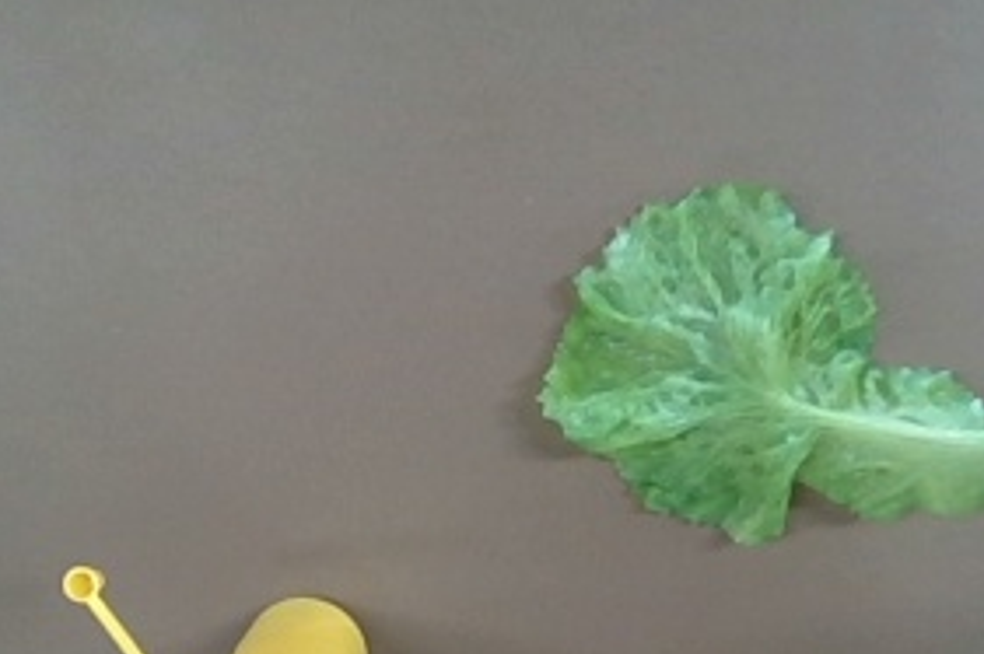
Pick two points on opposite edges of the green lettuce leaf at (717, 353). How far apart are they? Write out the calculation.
Physical size ≈ 14.3 cm
Edge pixels: (602, 252), (905, 516)
Size in pixels = √((905 − 602)² + (516 − 252)²) = 402 px
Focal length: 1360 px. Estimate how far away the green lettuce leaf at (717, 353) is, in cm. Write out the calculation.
Distance = focal length × physical size ÷ size in pixels = 1360 × 14.3 ÷ 402 = 48.4 cm
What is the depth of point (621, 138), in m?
0.477
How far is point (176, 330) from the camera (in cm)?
49.9
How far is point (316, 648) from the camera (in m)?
0.467
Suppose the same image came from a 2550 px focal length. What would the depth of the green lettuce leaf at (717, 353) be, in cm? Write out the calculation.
Distance = focal length × physical size ÷ size in pixels = 2550 × 14.3 ÷ 402 = 90.7 cm
